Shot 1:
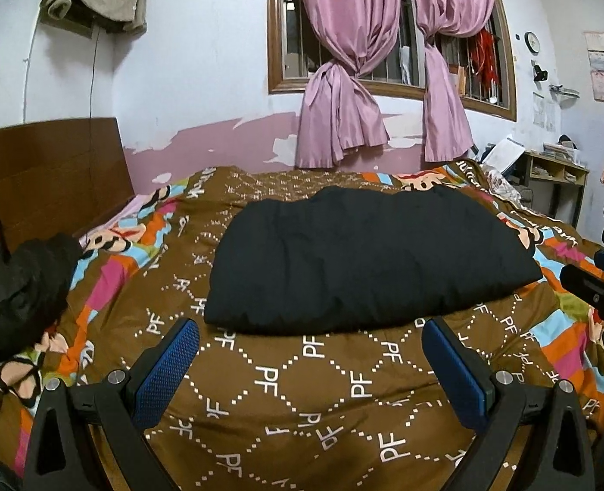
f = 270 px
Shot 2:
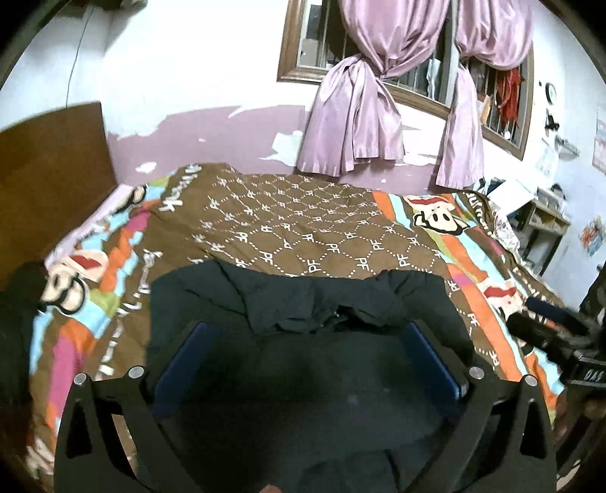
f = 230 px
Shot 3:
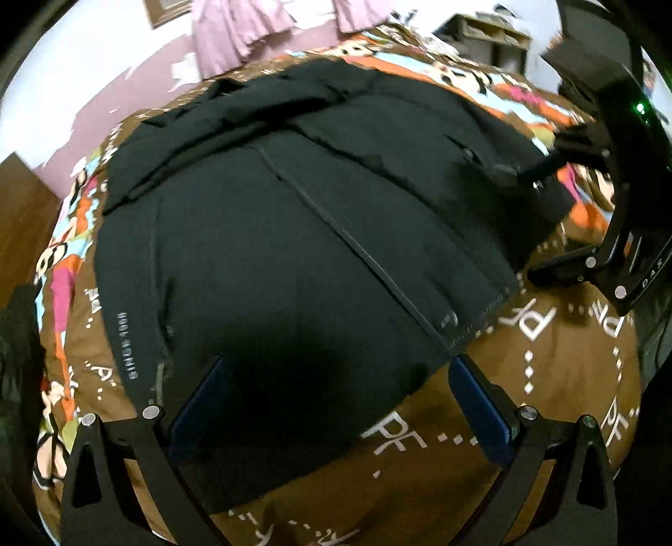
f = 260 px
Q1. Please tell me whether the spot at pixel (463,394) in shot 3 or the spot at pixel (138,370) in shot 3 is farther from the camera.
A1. I think the spot at pixel (138,370) in shot 3.

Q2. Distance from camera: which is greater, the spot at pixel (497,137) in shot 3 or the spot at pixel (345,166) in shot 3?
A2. The spot at pixel (497,137) in shot 3 sits farther back.

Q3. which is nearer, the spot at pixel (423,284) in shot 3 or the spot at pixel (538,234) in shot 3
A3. That would be the spot at pixel (423,284) in shot 3.

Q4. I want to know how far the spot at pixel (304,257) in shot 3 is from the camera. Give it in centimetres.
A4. That's 15.8 cm.

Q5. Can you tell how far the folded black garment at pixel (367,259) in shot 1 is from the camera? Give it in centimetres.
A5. 29.7 cm from the camera.

